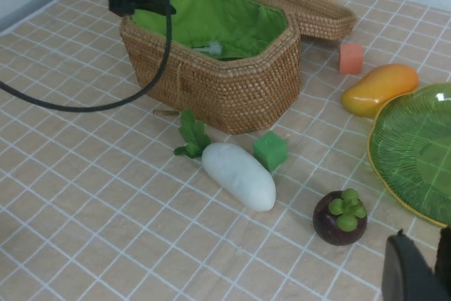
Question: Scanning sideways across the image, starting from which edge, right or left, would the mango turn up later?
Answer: left

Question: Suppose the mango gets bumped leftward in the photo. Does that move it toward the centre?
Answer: yes

